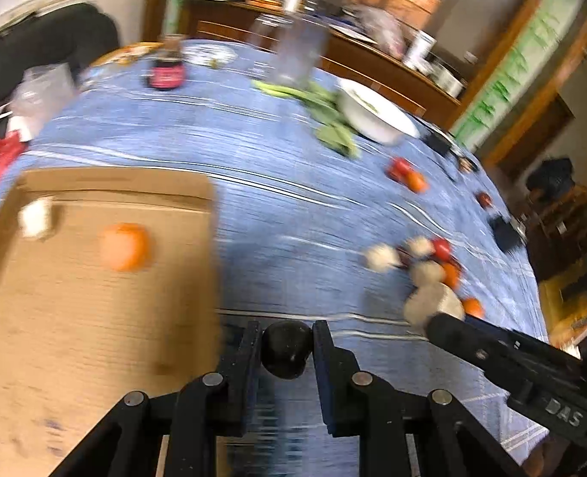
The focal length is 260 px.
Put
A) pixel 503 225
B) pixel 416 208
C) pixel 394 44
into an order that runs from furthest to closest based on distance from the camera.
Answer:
pixel 394 44
pixel 503 225
pixel 416 208

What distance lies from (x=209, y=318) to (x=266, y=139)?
0.24m

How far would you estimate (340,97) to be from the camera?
1.268 feet

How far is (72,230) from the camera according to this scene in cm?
16.5

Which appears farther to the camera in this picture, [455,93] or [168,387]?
[455,93]

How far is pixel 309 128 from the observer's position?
1.154 feet

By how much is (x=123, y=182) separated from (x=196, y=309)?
4.83 inches

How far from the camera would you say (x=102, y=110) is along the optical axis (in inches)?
9.94

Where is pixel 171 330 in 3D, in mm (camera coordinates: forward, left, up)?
(157, 83, -61)

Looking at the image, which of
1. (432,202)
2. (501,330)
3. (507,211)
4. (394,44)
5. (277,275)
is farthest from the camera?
(394,44)

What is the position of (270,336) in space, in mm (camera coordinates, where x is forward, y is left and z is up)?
(116, 11, -46)

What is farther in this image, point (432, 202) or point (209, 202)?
point (432, 202)

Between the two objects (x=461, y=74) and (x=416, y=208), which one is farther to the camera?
(x=461, y=74)

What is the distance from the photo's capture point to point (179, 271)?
0.18 meters

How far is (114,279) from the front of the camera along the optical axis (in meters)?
0.16

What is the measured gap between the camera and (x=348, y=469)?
0.13 meters

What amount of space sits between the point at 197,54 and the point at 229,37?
1.978 feet

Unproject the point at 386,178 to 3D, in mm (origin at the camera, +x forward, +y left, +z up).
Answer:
(353, -132, 87)

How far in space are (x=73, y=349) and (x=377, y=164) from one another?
16.31 inches

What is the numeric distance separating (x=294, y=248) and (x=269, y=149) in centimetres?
13.6

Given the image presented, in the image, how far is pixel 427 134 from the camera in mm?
520

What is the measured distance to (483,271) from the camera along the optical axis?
330mm

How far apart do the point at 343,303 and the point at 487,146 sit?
115.8 centimetres
